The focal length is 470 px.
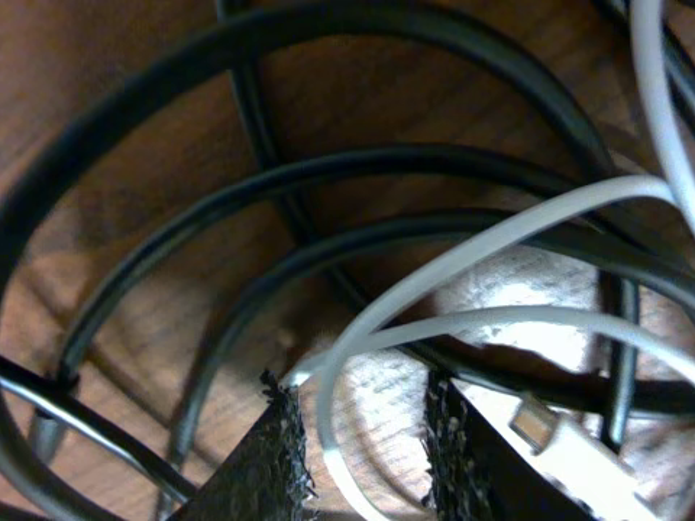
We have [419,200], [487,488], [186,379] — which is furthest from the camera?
[186,379]

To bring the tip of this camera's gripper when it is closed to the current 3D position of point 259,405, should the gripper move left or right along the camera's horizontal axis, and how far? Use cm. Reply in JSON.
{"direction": "left", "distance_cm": 1.9}

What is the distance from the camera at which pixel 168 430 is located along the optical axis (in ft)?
0.350

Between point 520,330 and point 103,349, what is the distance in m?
0.083

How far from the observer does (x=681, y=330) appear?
0.270 feet

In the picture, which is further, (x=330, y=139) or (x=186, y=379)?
(x=186, y=379)

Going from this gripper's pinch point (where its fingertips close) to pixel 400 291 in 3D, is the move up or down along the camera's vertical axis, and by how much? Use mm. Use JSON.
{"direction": "up", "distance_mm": 29}

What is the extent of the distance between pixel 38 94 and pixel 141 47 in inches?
0.79

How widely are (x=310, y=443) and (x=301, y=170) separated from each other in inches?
2.46

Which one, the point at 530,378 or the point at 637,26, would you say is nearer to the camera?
the point at 637,26

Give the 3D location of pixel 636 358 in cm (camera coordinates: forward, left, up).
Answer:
(8.3, -5.2, -1.7)

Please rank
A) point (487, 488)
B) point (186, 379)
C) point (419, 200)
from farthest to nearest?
point (186, 379) > point (419, 200) > point (487, 488)

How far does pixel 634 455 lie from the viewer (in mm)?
98

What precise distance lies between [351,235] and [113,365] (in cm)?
6.1

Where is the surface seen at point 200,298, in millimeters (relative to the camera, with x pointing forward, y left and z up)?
(90, 28, -7)

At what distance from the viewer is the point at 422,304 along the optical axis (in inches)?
3.32

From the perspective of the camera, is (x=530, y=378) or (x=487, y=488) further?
(x=530, y=378)

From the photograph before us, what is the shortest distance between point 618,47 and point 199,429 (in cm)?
10.7

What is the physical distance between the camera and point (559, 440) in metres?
0.085

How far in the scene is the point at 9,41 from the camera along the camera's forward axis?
72mm

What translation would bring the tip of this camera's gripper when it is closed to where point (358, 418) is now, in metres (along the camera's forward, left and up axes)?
(0.004, -0.002, 0.001)

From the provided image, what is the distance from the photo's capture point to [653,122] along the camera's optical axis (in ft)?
0.211

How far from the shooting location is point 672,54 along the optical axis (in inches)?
2.49

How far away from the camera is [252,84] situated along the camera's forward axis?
7.1 cm

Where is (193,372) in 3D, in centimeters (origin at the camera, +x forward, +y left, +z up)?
(9.9, 3.2, -2.3)

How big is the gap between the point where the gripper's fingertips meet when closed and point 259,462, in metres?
0.031

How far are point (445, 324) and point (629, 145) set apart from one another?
1.59 inches
